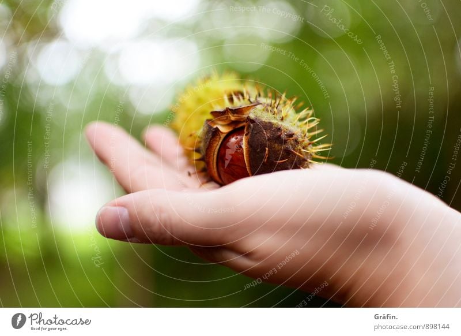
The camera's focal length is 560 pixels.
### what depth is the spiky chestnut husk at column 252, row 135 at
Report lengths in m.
0.232 m.

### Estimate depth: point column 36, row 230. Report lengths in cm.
It's roughly 32.5 cm from the lens.

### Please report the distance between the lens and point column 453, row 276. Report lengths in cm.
24.5 cm or so.

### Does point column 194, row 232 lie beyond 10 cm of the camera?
Yes.

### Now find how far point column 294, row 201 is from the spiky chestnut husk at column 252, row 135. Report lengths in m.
My estimate is 0.035 m.

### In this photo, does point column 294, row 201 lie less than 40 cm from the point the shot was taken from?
Yes.

